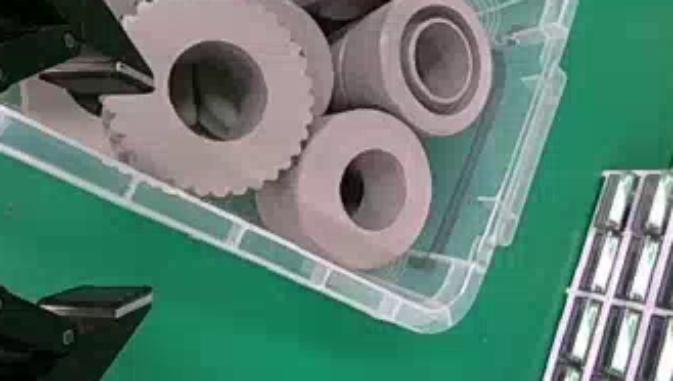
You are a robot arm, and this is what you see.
[request] Work out how far the surface at (496, 277) is from the camera's viewpoint. Answer in cm. Round it.
[reply] around 48 cm
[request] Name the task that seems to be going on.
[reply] Picking parts from a bin
[request] Going by depth from the camera, is the toothed gear located at (213, 166) the nearer one relative to the surface at (99, 238)?
[reply] yes
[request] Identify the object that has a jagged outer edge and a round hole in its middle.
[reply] It is a grey toothed gear.
[request] Is the separation between the surface at (608, 334) and the camera under 23 cm?
[reply] no
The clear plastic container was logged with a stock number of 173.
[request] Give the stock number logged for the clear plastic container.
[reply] 173
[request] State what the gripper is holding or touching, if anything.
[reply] The gripper's jaws are open and don't appear to be holding anything.
